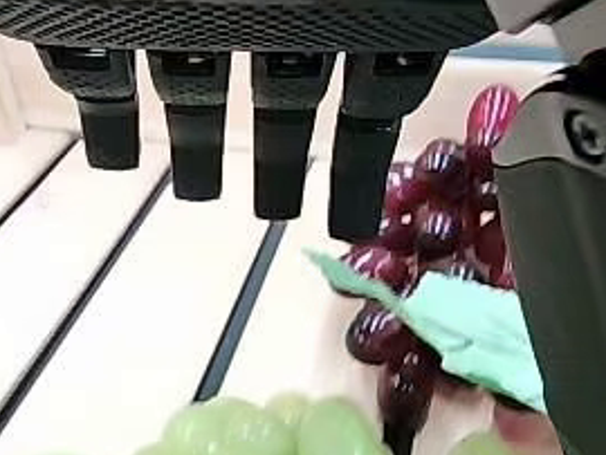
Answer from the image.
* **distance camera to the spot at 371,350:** 24.8 cm.
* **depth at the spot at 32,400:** 24.7 cm.
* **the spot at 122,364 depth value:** 25.9 cm.
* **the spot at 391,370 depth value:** 24.3 cm.
